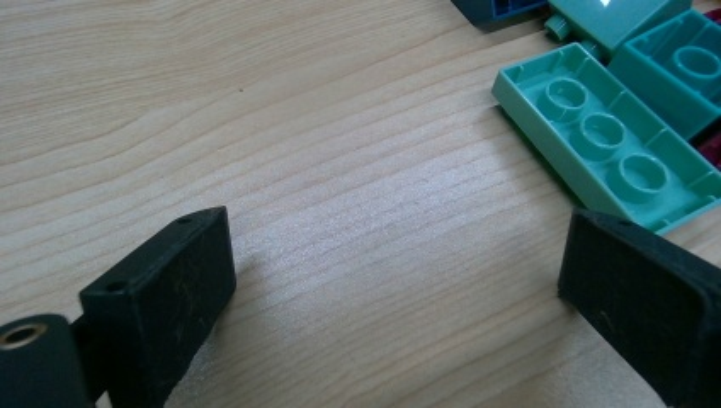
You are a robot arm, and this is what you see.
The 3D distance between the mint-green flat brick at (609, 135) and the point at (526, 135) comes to 23 millimetres.
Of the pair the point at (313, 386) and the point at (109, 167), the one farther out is the point at (109, 167).
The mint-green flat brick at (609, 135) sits 109 millimetres from the camera.
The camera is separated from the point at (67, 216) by 107 millimetres.
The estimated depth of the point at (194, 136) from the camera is 120 millimetres.
